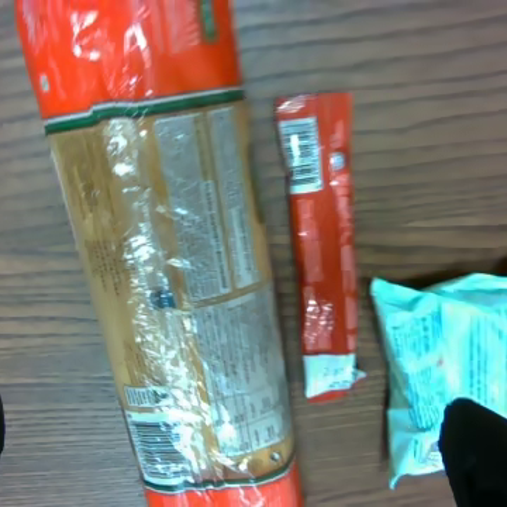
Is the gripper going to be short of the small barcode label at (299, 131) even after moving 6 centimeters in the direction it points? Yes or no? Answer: yes
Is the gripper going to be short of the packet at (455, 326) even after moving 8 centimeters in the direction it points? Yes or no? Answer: yes
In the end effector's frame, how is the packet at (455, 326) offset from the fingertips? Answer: 10.8 centimeters to the right; 4.9 centimeters down; 10.8 centimeters forward
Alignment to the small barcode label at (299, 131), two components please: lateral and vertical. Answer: 3.2 centimeters to the right; 3.6 centimeters up
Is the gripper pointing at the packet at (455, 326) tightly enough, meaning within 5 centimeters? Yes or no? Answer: no
